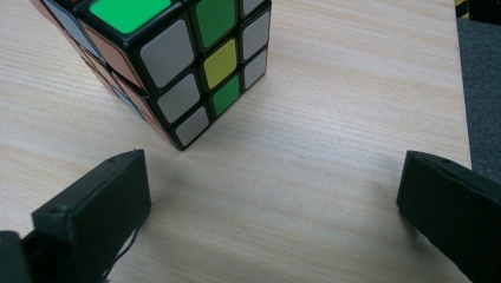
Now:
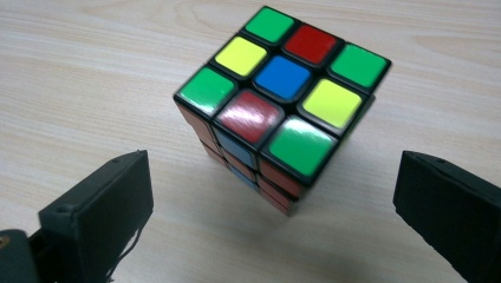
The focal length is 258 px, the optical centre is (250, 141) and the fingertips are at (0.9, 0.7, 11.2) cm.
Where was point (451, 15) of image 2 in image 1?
out of view
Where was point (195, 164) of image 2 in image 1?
[93, 97]
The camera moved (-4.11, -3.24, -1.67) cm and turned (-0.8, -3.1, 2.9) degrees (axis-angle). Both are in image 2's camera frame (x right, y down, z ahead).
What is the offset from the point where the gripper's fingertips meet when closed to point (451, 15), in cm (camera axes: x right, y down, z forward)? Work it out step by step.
In image 1: out of view, so can't triangulate
Depth: about 17.0 cm
Right of the camera: about 13.5 cm
Down from the camera: about -8.4 cm
Offset = (right, down, depth) - fingertips = (13.5, -8.4, 17.0) - (0.9, 0.7, 11.2) = (12.6, -9.1, 5.8) cm
Would closing now pinch that exact spot? no
